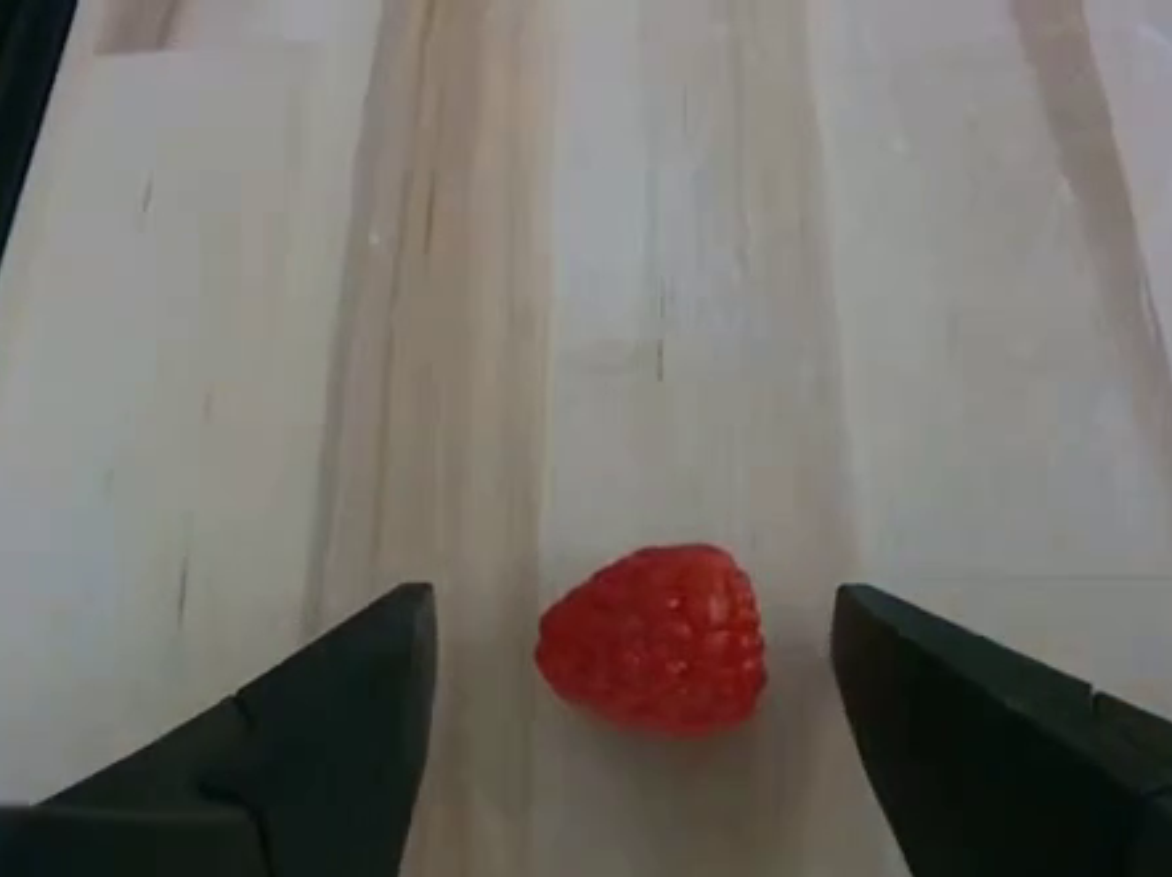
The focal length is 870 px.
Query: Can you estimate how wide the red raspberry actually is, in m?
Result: 0.028 metres.
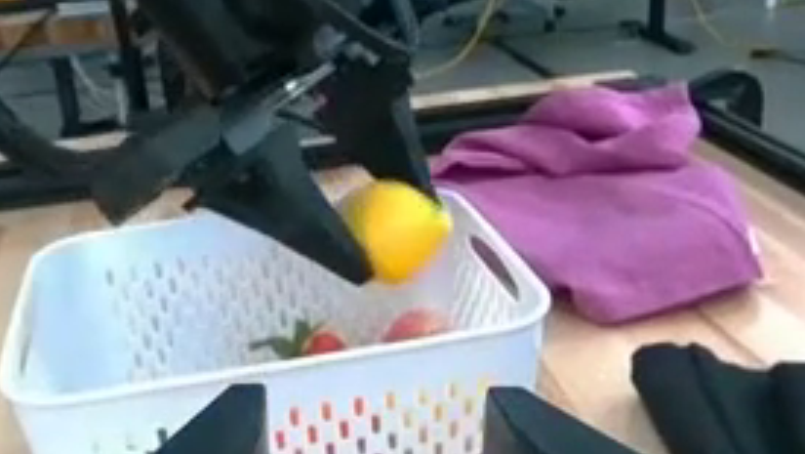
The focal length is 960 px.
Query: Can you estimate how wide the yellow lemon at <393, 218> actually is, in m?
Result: 0.036 metres.
